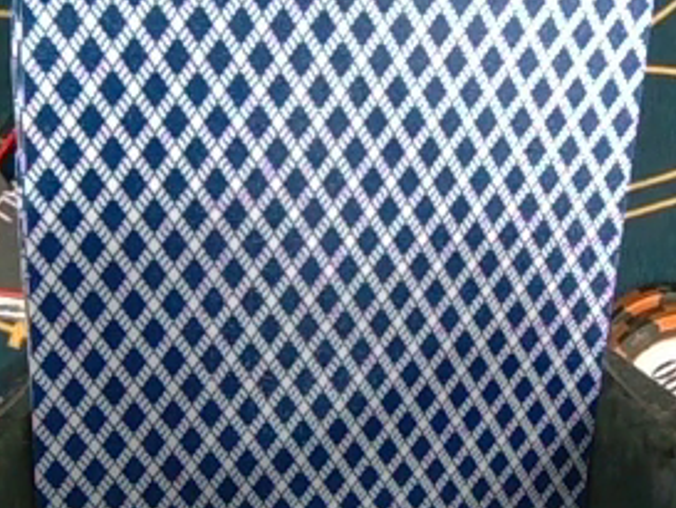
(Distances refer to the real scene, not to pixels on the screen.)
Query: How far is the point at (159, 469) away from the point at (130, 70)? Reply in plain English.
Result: The actual distance between the point at (159, 469) and the point at (130, 70) is close to 4.1 centimeters.
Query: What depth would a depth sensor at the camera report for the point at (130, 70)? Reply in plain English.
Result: From the lens, the point at (130, 70) is about 10.0 centimeters away.
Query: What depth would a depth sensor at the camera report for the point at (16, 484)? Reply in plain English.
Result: By my estimate, the point at (16, 484) is 10.7 centimeters from the camera.
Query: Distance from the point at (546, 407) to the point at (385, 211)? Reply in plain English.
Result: The distance of the point at (385, 211) from the point at (546, 407) is about 3.0 centimeters.
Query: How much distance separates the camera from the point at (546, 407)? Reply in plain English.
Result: The range from the camera to the point at (546, 407) is 11.9 centimeters.
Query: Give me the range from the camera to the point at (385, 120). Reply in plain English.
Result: The point at (385, 120) lies at roughly 10.5 centimeters from the camera.
